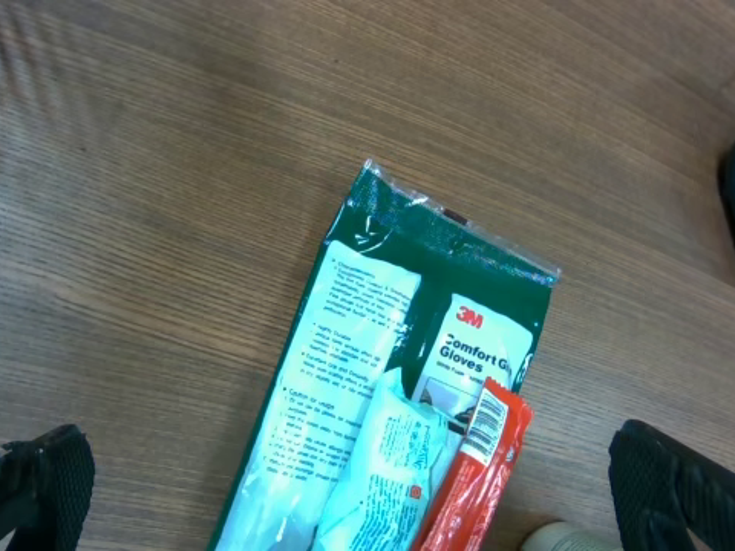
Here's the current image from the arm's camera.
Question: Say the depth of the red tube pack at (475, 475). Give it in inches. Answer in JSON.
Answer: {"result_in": 8.7}

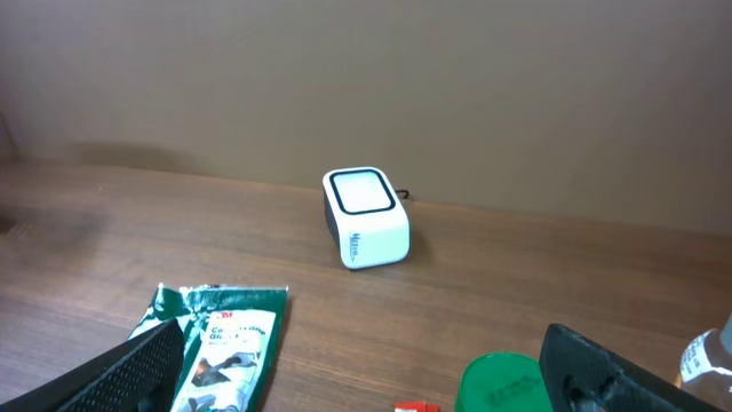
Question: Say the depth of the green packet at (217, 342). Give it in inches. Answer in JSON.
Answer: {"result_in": 12.8}

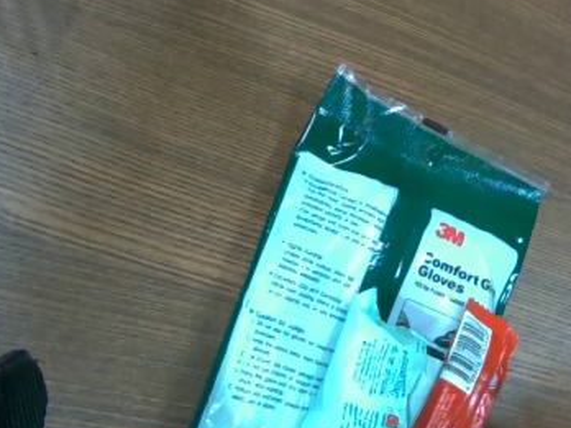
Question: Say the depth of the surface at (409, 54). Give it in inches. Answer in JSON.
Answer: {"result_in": 11.2}

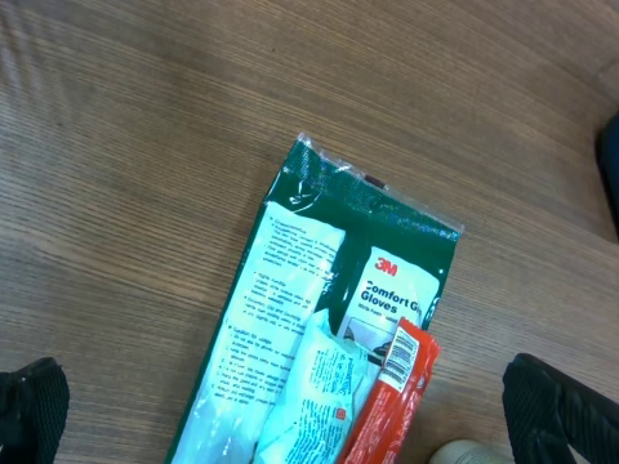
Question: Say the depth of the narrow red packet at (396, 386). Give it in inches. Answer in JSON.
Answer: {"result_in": 8.8}

